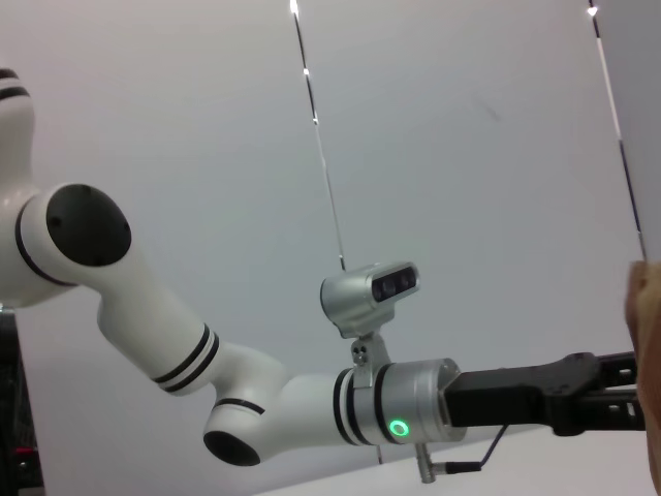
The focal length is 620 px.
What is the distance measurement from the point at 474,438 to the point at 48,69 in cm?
73.2

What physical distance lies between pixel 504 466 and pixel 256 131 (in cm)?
51.3

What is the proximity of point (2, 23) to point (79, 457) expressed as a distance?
563mm

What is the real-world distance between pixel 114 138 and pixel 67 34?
5.80 inches

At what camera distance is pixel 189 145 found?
2.684 feet

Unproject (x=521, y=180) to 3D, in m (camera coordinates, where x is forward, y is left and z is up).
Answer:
(0.832, -0.243, 0.092)

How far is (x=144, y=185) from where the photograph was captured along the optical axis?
81.2 cm

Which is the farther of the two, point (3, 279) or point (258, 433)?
point (258, 433)

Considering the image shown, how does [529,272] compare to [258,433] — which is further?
[529,272]

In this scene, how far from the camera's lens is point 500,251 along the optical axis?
0.831 meters

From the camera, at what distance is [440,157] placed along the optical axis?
2.717 ft

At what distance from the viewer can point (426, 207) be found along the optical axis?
82.7 centimetres

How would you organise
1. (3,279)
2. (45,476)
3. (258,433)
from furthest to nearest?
1. (45,476)
2. (258,433)
3. (3,279)

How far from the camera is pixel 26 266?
465 millimetres

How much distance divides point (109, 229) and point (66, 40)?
0.458m

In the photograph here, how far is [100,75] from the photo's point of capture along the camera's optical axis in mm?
814

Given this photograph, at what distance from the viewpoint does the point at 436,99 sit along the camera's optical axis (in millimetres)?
830

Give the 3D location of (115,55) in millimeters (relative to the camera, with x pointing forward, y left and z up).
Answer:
(817, 287, 252)

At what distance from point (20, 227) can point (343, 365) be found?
0.467 metres

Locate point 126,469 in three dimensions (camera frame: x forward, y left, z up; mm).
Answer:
(804, 268, -280)

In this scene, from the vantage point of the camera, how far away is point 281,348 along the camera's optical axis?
818 mm

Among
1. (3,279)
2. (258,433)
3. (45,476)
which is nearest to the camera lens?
(3,279)

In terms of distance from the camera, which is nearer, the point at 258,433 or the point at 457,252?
the point at 258,433
